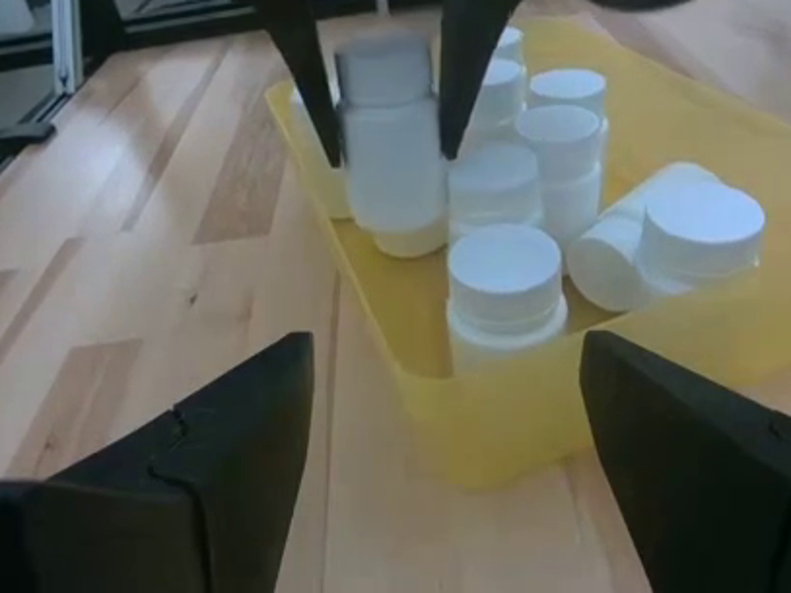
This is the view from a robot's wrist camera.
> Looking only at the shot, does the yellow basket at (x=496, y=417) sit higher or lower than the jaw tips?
Lower.
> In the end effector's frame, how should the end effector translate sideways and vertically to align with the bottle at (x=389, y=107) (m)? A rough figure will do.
0.01 m left and 0.02 m up.
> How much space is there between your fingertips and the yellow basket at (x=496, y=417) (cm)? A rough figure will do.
9 cm.
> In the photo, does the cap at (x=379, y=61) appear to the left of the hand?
Yes.
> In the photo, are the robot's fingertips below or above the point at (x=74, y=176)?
Below.
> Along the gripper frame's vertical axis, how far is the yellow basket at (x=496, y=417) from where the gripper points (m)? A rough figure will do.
0.06 m down.
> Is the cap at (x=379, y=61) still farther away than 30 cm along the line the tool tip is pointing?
No.
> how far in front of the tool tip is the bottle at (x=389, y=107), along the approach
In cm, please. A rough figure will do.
14 cm.
